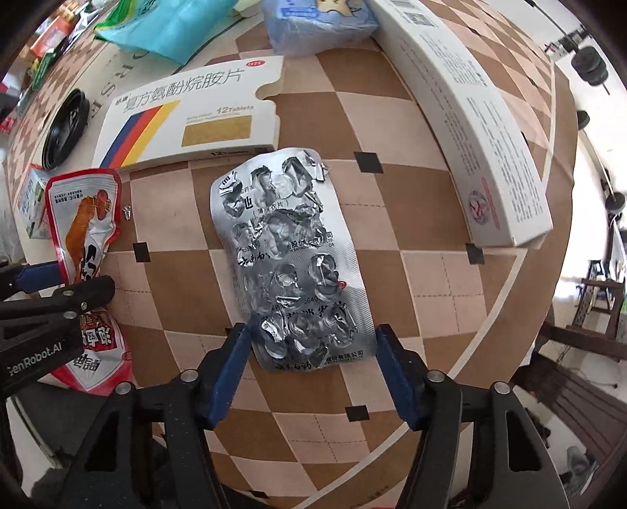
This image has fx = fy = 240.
how wide would u say the foil pack is
57 mm
Compute the depth of the foil pack in camera coordinates.
104 mm
